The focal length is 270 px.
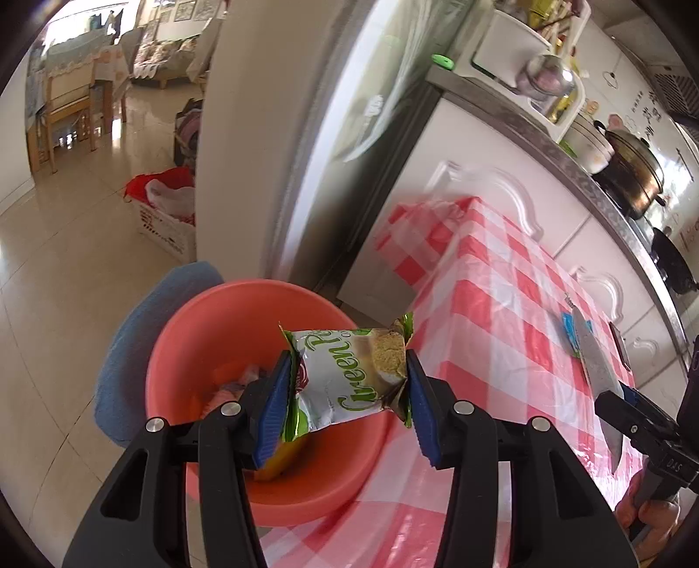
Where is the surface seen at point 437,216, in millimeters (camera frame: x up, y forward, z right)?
(150, 525, 180)

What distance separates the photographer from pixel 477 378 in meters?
0.196

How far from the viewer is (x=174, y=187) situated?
0.820 metres

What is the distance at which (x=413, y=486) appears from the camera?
126mm

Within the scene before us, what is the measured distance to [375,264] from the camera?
2.252 ft

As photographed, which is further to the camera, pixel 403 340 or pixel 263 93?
pixel 263 93

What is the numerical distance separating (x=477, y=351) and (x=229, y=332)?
0.263 meters

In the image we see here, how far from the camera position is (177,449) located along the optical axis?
60 millimetres

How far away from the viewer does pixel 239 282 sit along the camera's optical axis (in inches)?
9.63

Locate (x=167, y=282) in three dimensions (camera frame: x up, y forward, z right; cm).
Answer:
(0.7, 23.7, -19.4)

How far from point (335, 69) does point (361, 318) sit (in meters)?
0.741

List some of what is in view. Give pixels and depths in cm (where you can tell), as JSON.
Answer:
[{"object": "phone", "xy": [617, 344]}, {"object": "white basket", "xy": [166, 218], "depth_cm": 71.4}, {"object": "blue mat", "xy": [130, 331], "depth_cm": 19.4}, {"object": "orange basin", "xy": [205, 323], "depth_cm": 24.1}]

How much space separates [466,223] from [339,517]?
0.423 meters

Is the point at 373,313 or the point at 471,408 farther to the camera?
the point at 373,313

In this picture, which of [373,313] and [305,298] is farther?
[373,313]

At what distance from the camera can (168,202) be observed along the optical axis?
739mm

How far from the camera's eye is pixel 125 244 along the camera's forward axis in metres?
0.772

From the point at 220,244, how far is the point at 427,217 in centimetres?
41.1
